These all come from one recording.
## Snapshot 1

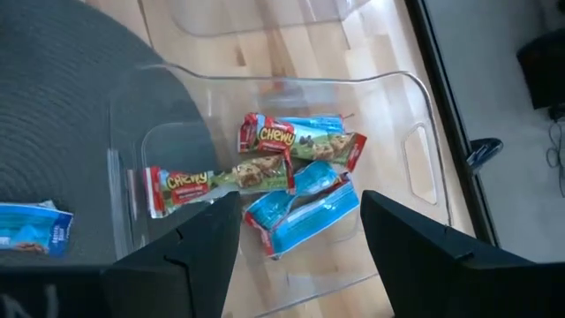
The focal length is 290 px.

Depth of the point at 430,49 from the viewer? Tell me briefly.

40.8 cm from the camera.

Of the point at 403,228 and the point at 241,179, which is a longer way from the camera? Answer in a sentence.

It's the point at 241,179.

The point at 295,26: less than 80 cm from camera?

Yes.

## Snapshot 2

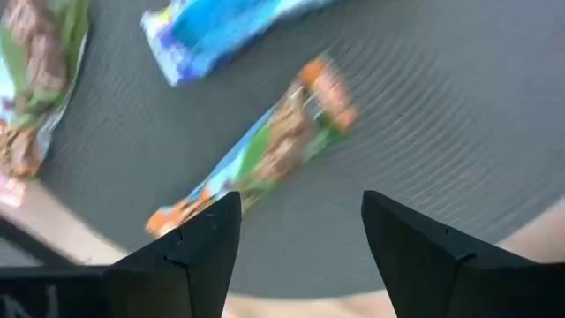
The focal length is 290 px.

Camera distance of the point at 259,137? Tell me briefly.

Looks like 15.2 cm.

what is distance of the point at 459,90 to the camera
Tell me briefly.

Maybe 14.3 cm.

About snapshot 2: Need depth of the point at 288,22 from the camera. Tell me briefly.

14.4 cm.

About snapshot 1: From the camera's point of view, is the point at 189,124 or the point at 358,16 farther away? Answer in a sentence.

I think the point at 358,16.

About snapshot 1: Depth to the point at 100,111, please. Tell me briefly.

Looks like 24.2 cm.

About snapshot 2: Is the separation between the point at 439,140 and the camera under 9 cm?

No.

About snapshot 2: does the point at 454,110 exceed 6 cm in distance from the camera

Yes.

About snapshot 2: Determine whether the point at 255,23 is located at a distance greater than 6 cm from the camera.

Yes.

